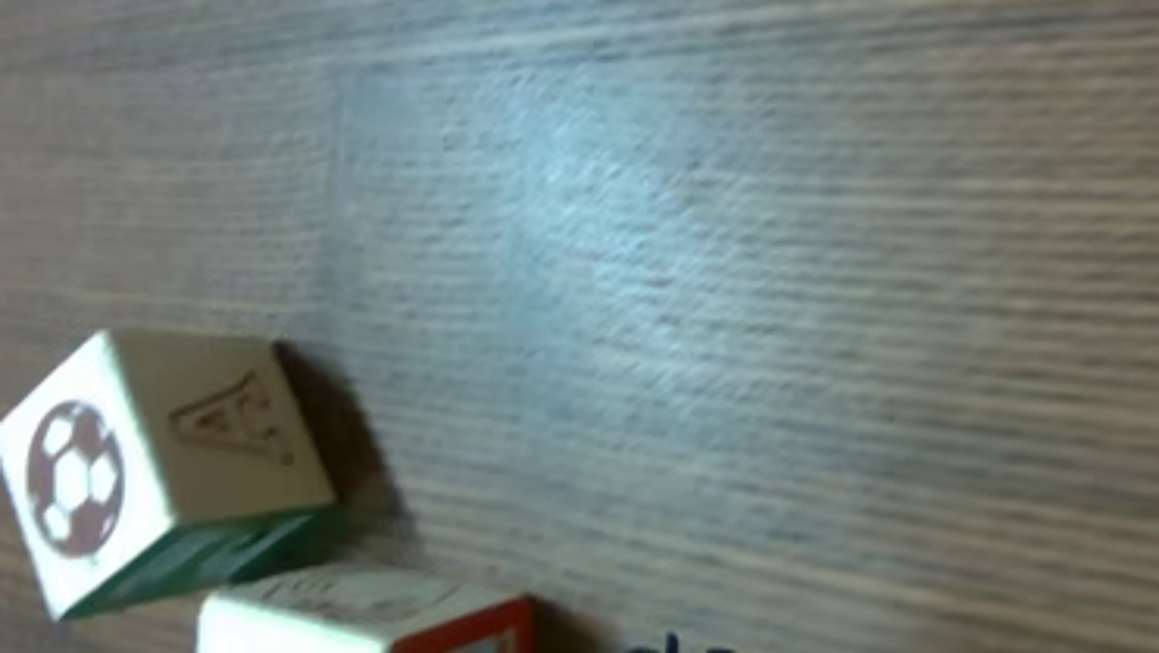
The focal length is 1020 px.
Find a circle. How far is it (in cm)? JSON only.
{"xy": [73, 451], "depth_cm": 13.8}
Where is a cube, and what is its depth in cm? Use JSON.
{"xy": [164, 470], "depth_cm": 13.2}
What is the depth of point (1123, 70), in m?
0.112
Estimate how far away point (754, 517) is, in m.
0.127
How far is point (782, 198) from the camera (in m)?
0.128
